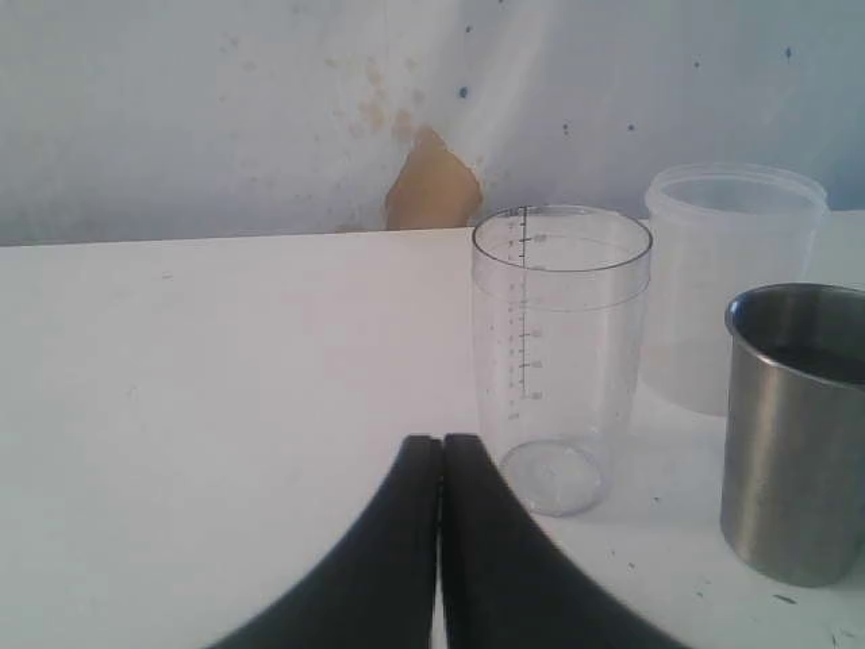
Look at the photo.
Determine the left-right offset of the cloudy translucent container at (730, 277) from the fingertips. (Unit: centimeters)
Right: 16.5 cm.
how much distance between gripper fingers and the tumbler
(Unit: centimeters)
21.0 cm.
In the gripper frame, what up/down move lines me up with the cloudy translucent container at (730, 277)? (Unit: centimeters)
Down: 5.0 cm.
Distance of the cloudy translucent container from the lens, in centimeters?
37.2 cm.
